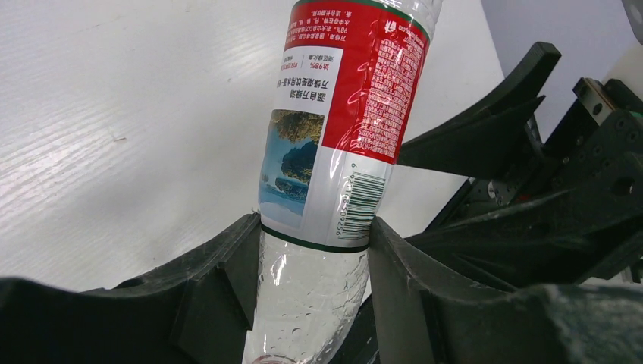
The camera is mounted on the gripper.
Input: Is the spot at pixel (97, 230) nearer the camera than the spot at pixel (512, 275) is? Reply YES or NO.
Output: NO
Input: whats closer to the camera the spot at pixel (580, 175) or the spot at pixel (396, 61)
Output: the spot at pixel (396, 61)
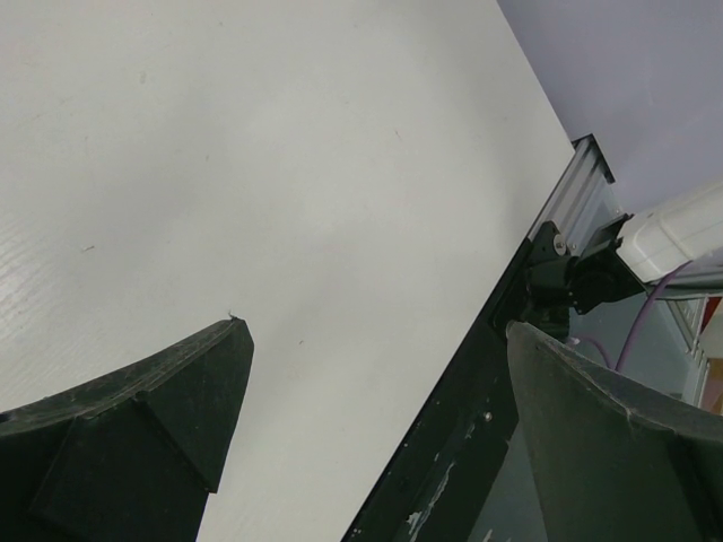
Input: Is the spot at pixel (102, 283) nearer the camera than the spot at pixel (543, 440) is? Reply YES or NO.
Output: NO
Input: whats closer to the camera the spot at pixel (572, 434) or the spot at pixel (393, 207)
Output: the spot at pixel (572, 434)
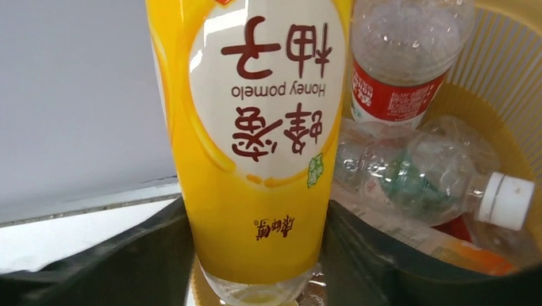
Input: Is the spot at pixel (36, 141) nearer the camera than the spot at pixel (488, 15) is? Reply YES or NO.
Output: NO
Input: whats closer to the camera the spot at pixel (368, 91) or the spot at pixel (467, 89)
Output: the spot at pixel (368, 91)
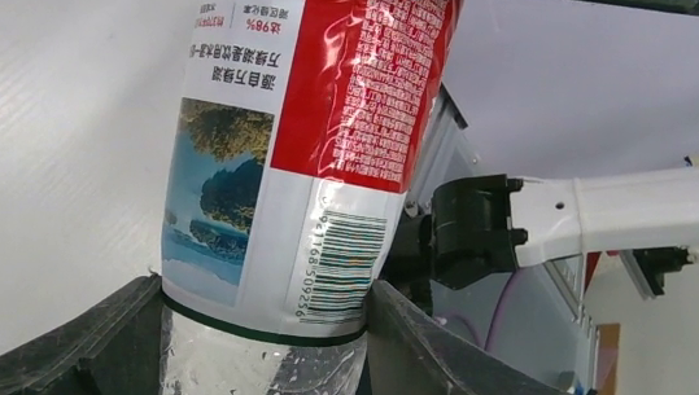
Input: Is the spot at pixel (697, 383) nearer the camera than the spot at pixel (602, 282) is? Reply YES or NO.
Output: YES
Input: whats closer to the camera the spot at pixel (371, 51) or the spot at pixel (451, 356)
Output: the spot at pixel (451, 356)
